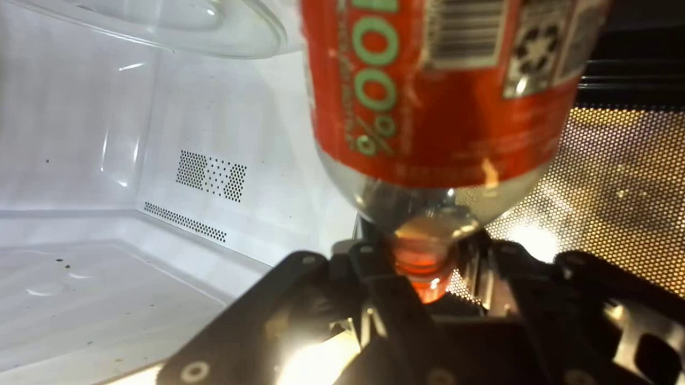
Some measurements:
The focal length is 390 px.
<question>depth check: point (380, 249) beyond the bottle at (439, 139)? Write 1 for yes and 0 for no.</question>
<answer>1</answer>
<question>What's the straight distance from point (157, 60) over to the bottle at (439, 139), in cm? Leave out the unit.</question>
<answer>45</answer>
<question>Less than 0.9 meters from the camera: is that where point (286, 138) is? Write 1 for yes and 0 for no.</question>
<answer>1</answer>
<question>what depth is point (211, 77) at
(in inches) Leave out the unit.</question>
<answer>17</answer>
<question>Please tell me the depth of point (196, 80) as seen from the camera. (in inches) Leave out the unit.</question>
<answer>17</answer>
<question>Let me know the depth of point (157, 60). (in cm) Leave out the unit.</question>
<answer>45</answer>
